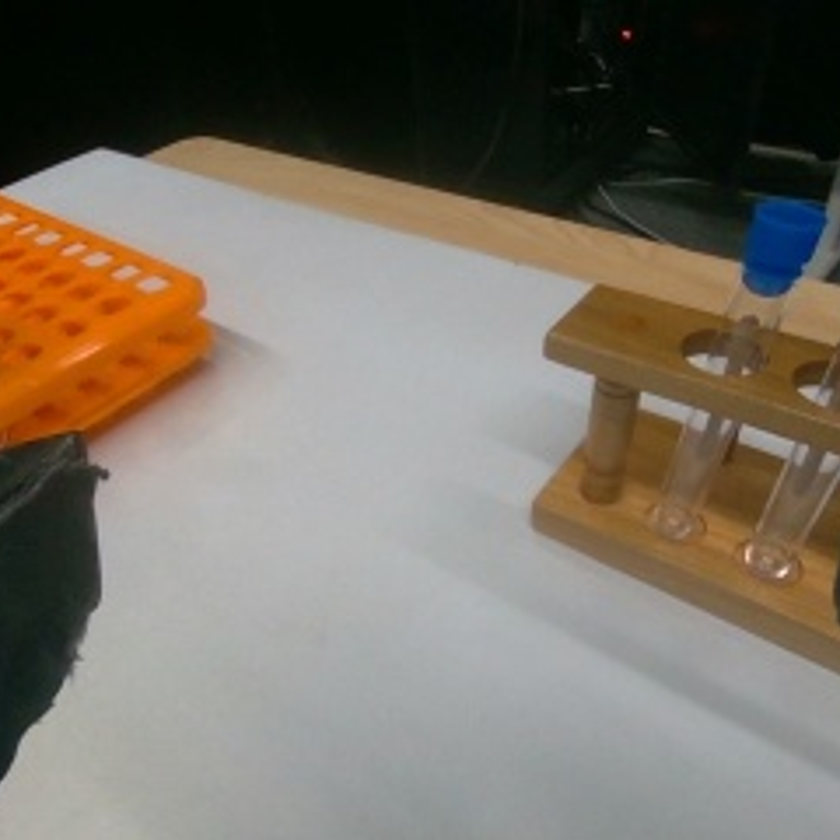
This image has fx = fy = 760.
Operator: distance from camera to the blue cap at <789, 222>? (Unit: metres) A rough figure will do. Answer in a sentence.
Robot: The range from the camera to the blue cap at <789, 222> is 0.18 m.
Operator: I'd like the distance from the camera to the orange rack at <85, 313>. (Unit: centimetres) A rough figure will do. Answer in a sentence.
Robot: Seen from the camera, the orange rack at <85, 313> lies at a depth of 33 cm.
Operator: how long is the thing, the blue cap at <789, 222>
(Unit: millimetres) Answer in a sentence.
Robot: The object referred to as the blue cap at <789, 222> is roughly 22 mm long.
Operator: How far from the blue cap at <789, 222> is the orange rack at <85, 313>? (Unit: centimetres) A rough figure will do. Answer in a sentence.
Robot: A string stretched from the orange rack at <85, 313> to the blue cap at <789, 222> would measure 27 cm.
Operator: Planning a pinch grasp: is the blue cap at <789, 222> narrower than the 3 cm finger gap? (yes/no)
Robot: Yes.
